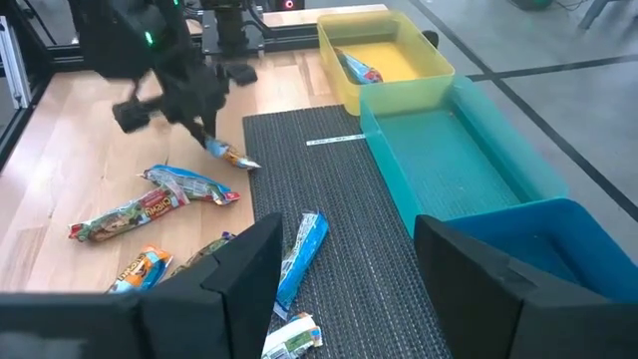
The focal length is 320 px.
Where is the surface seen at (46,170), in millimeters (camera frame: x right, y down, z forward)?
(-402, -13, 468)

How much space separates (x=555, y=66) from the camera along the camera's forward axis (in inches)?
87.11

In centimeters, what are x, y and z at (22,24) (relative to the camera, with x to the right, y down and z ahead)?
(-52.8, -27.5, 56.8)

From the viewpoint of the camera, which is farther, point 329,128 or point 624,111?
point 624,111

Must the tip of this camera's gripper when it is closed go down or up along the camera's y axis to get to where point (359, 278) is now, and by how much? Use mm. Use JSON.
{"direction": "down", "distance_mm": 96}

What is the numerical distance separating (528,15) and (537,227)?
3.195 metres

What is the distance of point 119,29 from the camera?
0.279 metres

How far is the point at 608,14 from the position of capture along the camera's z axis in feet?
9.127

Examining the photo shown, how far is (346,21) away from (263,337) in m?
0.711

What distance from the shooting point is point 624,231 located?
1361mm

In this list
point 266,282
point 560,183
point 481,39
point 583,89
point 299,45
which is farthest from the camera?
point 481,39

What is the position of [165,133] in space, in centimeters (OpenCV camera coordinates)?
(-25.0, -7.5, 52.3)

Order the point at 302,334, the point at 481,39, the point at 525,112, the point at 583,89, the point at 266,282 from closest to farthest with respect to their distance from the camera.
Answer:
1. the point at 266,282
2. the point at 302,334
3. the point at 525,112
4. the point at 583,89
5. the point at 481,39

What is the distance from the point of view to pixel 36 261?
1.235 feet

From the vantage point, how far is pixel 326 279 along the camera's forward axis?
368 millimetres

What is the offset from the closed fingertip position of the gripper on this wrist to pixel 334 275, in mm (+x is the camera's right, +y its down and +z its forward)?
(7, 93, 262)

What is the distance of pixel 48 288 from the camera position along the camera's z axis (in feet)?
1.168

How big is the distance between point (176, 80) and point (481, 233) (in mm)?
397

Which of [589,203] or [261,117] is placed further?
[589,203]

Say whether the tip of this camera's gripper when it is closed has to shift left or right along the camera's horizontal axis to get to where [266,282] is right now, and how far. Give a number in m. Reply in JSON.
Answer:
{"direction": "left", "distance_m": 0.024}

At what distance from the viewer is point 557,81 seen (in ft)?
6.872

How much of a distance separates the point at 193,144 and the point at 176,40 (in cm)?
18.6

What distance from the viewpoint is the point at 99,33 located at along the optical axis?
0.281 m

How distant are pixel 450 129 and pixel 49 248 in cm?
59.0

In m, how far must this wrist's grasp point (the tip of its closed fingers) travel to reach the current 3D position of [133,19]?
0.293

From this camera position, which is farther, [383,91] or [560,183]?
[383,91]

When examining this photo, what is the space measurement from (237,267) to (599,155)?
2.181 m
